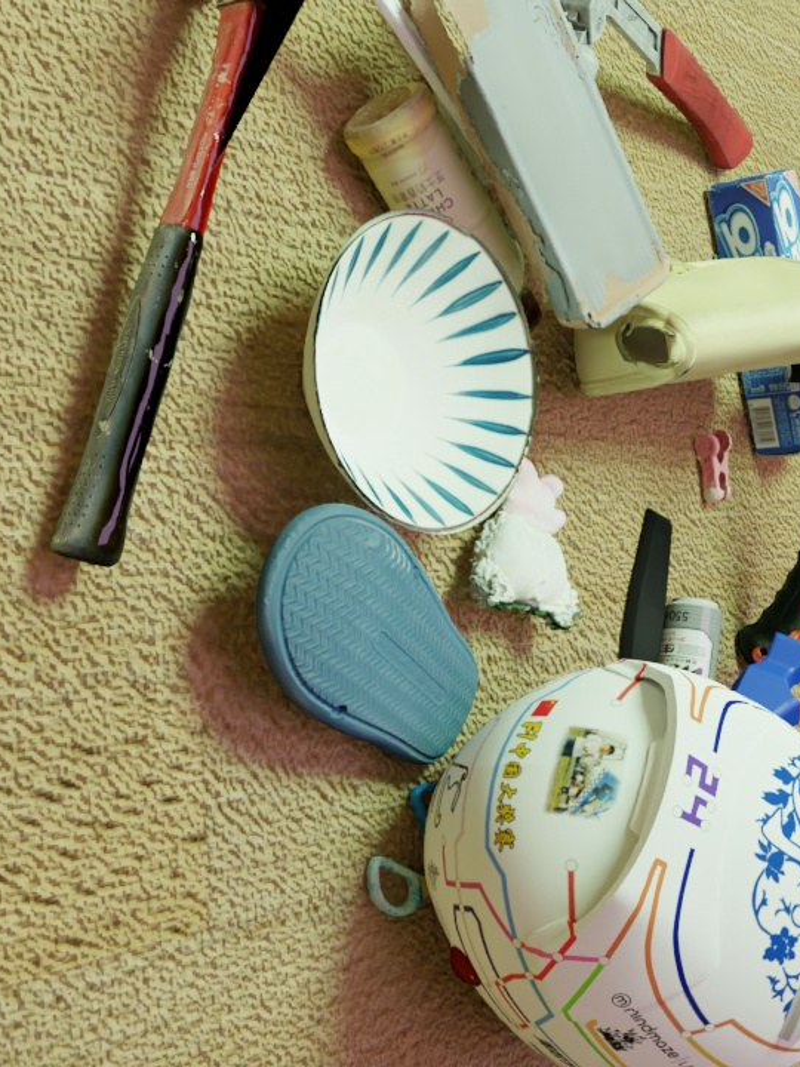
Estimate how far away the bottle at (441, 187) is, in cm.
81.3
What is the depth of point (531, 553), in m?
0.852
